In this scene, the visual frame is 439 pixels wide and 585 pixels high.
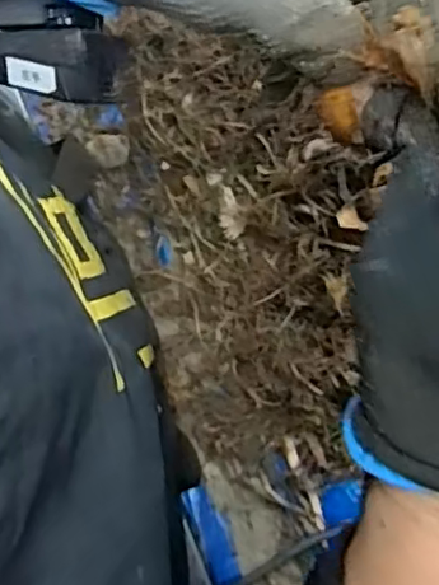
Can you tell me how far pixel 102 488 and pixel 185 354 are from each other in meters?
0.219

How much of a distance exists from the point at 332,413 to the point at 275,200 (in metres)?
0.124

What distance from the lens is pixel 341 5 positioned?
8.59 inches

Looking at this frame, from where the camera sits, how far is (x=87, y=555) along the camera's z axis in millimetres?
229

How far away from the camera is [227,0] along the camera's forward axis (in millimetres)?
227

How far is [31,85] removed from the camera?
302 mm

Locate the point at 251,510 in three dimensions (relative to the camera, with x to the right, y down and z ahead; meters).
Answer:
(0.019, 0.118, 0.462)

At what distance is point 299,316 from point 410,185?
23.3 centimetres

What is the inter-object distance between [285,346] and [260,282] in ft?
0.127

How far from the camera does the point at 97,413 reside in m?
0.242

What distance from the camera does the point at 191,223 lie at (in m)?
0.456

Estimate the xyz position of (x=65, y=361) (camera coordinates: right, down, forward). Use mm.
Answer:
(-42, 17, 217)

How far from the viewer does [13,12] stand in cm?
29.2

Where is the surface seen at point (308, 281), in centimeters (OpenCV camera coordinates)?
(5.1, -0.8, 44.1)

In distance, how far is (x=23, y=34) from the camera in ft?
0.966

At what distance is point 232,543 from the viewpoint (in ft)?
1.516
